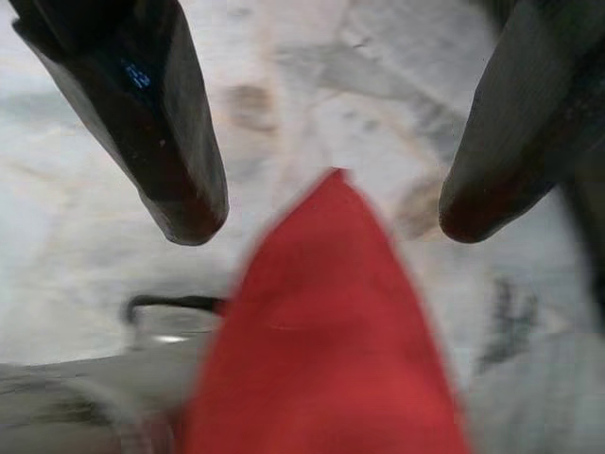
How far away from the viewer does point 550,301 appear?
0.798 meters

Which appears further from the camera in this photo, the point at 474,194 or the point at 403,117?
the point at 403,117

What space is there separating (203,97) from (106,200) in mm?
616

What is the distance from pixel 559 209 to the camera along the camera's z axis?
2.725 feet

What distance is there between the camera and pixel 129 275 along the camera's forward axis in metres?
0.595

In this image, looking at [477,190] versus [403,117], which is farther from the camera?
[403,117]

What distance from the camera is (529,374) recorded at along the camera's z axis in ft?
2.536

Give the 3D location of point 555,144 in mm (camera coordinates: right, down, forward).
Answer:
(42, -14, 62)

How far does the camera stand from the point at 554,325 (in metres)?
0.794

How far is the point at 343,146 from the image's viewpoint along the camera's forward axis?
0.729 metres

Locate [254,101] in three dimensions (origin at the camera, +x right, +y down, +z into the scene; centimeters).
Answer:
(-9.0, -23.9, 69.1)

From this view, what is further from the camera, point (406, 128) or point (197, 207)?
point (406, 128)

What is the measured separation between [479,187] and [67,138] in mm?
691

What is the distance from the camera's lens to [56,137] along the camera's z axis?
1.980 ft

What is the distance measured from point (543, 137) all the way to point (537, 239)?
88.6 centimetres

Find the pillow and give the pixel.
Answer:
[321,331]

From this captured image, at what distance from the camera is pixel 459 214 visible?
9.2 cm

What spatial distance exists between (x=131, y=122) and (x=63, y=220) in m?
0.639
